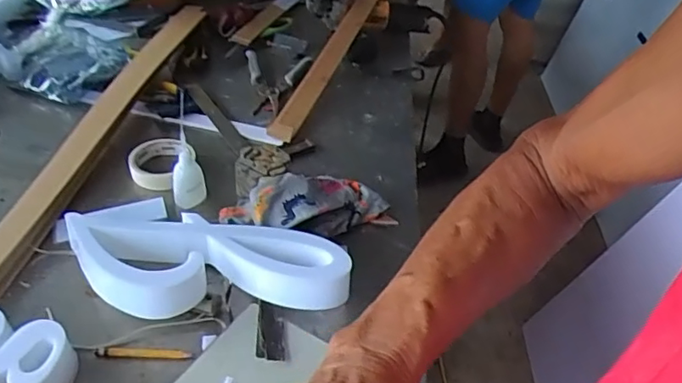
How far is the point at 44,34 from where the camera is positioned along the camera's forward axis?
3.453 feet

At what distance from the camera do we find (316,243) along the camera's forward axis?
0.65 m

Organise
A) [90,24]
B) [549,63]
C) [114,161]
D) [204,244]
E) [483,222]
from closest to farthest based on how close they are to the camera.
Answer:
[483,222], [204,244], [114,161], [90,24], [549,63]

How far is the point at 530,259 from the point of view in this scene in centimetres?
38.1

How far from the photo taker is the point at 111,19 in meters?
1.15

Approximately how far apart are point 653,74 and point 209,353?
474 millimetres

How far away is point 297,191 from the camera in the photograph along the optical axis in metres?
0.70

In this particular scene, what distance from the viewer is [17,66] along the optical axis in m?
0.96

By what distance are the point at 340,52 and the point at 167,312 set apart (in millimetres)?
644

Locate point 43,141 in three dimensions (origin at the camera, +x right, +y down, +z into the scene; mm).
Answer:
(-440, -73, 855)

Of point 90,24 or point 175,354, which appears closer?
point 175,354

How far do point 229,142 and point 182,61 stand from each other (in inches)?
9.78

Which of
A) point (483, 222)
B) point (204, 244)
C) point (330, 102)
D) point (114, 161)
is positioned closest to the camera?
point (483, 222)

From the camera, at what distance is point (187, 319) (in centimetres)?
62.0

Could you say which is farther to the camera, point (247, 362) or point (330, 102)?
point (330, 102)

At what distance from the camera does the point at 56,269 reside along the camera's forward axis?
0.68 m

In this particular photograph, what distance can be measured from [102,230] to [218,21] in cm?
64.3

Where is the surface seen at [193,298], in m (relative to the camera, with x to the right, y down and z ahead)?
(-0.151, 0.110, 0.591)

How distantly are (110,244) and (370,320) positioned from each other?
438 mm

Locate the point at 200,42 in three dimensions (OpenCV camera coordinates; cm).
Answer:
(-26.8, -28.4, 110.2)

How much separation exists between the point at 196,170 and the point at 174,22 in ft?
1.65

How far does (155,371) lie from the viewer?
0.58 metres

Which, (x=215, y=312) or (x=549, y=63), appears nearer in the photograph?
(x=215, y=312)
